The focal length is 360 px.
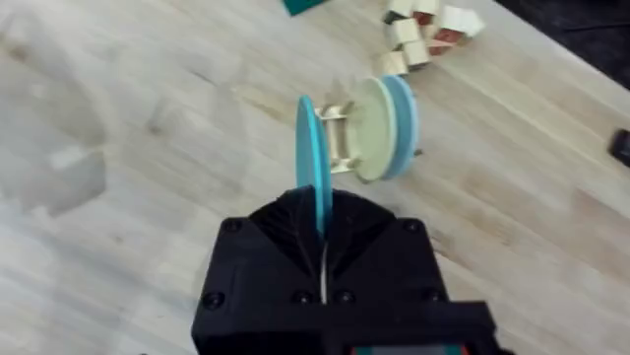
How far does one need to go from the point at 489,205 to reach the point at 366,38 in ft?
0.924

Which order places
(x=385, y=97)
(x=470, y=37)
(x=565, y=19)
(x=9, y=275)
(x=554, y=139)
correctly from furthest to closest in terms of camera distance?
1. (x=565, y=19)
2. (x=554, y=139)
3. (x=470, y=37)
4. (x=9, y=275)
5. (x=385, y=97)

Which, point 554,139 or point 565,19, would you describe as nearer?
point 554,139

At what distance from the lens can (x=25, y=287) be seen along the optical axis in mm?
387

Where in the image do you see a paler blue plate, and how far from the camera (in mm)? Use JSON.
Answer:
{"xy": [404, 112], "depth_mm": 369}

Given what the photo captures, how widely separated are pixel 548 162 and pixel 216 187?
1.515 ft

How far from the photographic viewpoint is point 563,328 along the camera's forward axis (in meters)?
0.497

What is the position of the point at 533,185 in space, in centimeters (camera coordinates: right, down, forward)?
(30.2, 1.9, 50.8)

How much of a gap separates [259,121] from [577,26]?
188.8cm

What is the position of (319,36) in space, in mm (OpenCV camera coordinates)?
(0, -177, 472)

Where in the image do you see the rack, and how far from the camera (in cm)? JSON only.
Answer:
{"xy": [339, 138], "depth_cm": 46.3}

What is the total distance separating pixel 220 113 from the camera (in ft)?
1.445

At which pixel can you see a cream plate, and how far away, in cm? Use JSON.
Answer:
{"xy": [372, 128], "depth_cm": 40.2}

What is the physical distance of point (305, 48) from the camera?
46.7cm

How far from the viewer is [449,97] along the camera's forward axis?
0.497m

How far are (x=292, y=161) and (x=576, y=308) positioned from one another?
446 millimetres

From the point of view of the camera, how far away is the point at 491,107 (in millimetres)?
507

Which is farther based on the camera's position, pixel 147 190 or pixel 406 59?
pixel 406 59

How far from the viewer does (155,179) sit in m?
0.421

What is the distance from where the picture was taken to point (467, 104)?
0.501 metres
